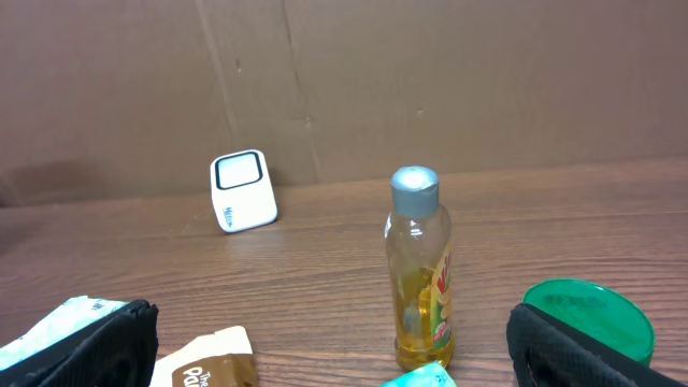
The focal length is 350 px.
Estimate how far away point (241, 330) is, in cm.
33.9
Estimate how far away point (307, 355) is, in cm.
31.1
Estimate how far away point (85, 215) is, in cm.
69.8
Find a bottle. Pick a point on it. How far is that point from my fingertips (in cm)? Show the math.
Where the fingertips would meet: pixel (340, 320), depth ≈ 9.5 cm
Bottle: pixel (419, 221), depth ≈ 22.8 cm
Ahead = object depth − fingertip depth = 22.8 − 9.5 = 13.3 cm
Right of the fingertips ≈ 5.2 cm
Down from the fingertips ≈ -1.5 cm
Total distance = √(ahead² + right² + down²) = √(13.3² + 5.2² + (-1.5)²) = 14.4 cm
